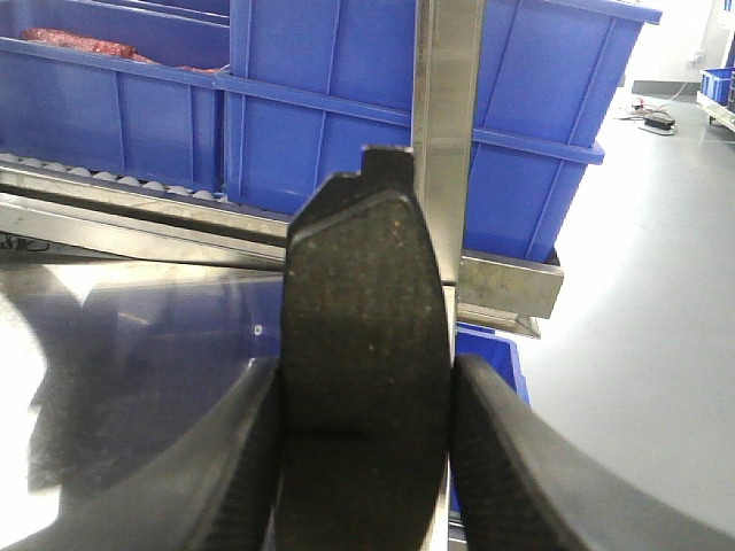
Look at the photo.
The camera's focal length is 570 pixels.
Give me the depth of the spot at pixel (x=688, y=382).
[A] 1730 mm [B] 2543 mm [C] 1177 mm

[A] 1730 mm

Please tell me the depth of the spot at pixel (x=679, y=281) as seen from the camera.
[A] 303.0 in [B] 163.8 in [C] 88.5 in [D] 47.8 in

[C] 88.5 in

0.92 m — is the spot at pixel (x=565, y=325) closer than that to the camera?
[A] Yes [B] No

[B] No

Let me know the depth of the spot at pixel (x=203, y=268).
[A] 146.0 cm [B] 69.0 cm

[B] 69.0 cm

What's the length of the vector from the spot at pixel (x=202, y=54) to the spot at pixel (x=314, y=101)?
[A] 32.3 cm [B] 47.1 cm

[B] 47.1 cm

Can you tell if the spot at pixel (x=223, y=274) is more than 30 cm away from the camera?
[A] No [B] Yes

[B] Yes

